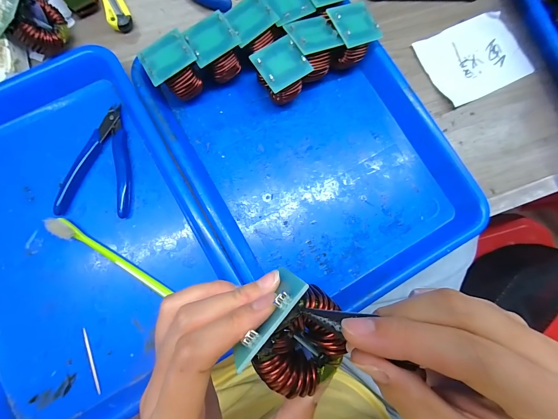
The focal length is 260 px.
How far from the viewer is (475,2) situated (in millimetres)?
342

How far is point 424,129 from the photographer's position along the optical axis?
277mm

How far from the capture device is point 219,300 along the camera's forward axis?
0.403 ft

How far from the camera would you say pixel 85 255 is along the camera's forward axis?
0.26 meters

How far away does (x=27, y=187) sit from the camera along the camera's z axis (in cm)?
27.4

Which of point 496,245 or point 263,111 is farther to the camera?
point 496,245

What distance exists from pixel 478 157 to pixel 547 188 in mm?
87

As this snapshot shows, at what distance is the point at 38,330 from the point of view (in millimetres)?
250

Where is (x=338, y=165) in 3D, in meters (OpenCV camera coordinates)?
(0.066, -0.048, 0.288)

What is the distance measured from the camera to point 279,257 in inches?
10.57

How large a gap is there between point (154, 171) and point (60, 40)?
17.2 centimetres

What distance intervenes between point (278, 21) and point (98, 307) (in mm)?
329

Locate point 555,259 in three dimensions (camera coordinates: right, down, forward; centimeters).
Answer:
(50.0, 9.1, 47.5)

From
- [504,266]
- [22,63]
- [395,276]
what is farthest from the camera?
[504,266]

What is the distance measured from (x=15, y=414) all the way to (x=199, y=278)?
0.20m

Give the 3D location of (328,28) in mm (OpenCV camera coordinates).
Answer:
(50, -184, 267)

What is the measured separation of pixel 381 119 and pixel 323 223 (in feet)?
0.45

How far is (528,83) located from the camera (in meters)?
0.33

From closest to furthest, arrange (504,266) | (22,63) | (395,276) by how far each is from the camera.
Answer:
1. (395,276)
2. (22,63)
3. (504,266)

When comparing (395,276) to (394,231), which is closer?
(395,276)

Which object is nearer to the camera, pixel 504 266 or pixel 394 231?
pixel 394 231

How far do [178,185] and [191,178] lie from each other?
1.5 centimetres

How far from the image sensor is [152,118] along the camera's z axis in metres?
0.26
